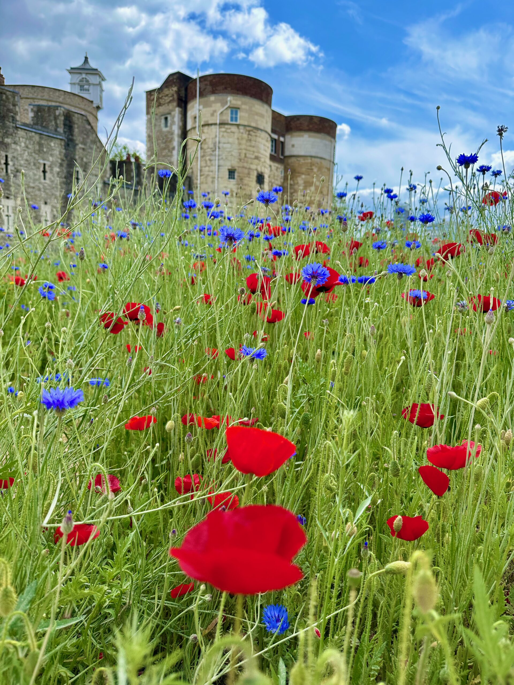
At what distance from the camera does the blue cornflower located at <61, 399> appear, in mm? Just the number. 527
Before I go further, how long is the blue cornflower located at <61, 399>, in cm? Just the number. 3.8
